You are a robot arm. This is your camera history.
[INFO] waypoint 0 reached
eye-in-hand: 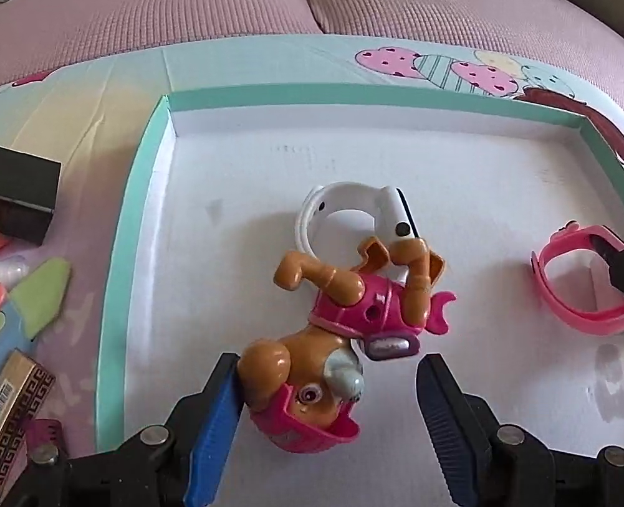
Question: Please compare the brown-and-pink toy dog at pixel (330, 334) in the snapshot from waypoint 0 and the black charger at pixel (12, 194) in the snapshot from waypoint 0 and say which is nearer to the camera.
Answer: The brown-and-pink toy dog

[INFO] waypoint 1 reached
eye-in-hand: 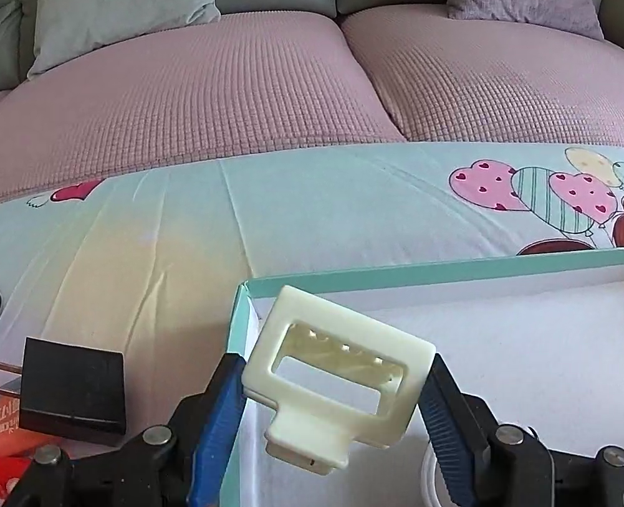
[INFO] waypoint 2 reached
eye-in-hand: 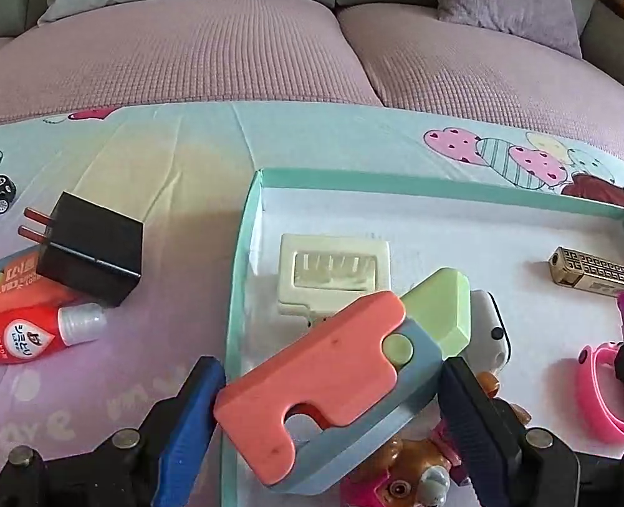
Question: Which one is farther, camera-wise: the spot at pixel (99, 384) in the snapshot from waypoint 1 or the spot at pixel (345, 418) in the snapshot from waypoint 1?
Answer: The spot at pixel (99, 384) in the snapshot from waypoint 1

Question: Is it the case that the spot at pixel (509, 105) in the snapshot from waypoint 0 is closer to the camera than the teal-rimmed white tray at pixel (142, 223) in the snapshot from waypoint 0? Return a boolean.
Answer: False

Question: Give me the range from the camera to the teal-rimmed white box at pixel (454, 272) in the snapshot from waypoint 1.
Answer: About 17.3 centimetres

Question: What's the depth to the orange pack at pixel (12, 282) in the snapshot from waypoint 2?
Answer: About 16.1 centimetres

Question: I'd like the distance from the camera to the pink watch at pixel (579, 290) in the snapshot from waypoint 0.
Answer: About 17.0 centimetres

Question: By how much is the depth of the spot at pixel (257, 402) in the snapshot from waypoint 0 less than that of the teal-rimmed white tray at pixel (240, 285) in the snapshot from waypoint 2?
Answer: 6.8 centimetres

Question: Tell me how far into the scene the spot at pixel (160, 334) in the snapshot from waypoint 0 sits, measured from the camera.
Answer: About 14.8 centimetres

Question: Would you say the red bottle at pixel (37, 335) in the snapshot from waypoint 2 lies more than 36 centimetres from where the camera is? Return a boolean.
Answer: False

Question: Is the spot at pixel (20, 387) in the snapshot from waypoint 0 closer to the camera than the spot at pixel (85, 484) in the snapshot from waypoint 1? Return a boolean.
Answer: False

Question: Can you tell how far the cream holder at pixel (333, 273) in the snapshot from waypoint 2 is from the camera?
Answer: About 17.3 centimetres

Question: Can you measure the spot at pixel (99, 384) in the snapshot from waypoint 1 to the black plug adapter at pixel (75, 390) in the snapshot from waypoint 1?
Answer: About 1.3 centimetres

